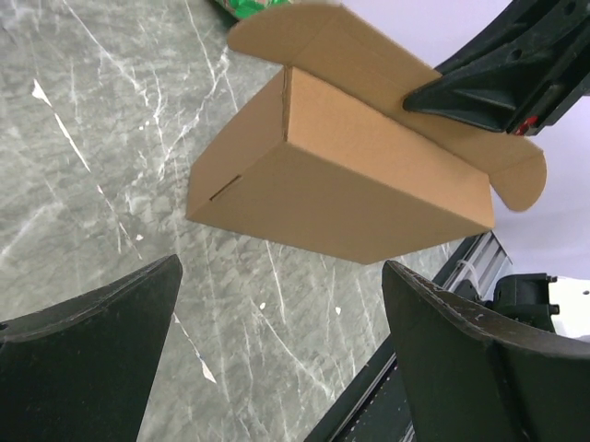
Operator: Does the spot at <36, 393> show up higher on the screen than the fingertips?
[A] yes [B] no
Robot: [B] no
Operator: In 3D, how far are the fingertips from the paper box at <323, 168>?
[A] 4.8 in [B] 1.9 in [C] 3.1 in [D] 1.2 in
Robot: [A] 4.8 in
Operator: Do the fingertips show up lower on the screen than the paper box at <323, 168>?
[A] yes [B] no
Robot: [A] yes
